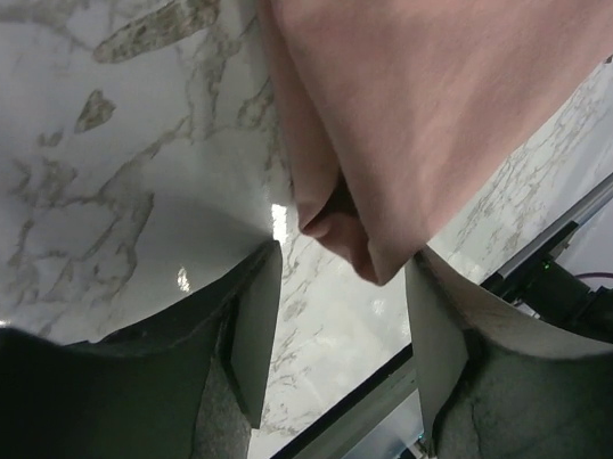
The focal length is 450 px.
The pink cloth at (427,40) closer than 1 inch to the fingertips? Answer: No.
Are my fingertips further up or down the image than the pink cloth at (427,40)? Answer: Down.
